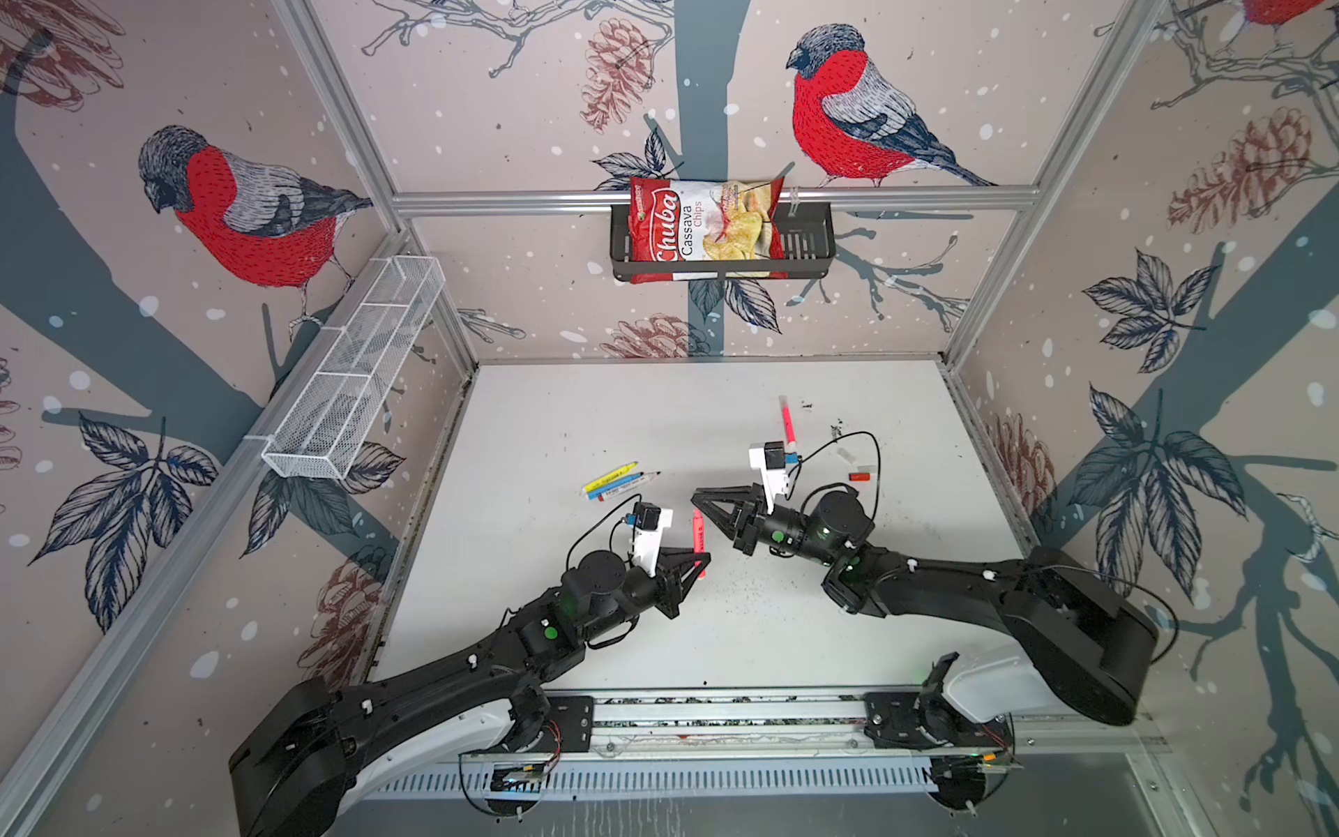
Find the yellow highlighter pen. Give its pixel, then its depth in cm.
(616, 473), 102.2 cm
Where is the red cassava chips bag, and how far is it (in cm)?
(672, 220), 89.1 cm
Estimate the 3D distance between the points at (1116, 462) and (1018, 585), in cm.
47.3
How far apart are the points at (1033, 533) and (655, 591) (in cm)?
78.8
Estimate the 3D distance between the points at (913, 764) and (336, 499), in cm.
96.3
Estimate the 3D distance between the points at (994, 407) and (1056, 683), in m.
0.784
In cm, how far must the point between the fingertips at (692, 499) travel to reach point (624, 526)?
11.0
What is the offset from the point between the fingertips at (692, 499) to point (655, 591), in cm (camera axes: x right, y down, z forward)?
-5.0, 11.1, -5.3
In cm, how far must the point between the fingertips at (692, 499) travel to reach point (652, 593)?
13.7
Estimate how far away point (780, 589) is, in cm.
87.4
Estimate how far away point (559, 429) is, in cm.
110.7
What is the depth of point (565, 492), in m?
1.003
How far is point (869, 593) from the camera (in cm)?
62.1
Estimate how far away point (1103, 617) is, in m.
0.456
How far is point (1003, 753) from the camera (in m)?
0.712
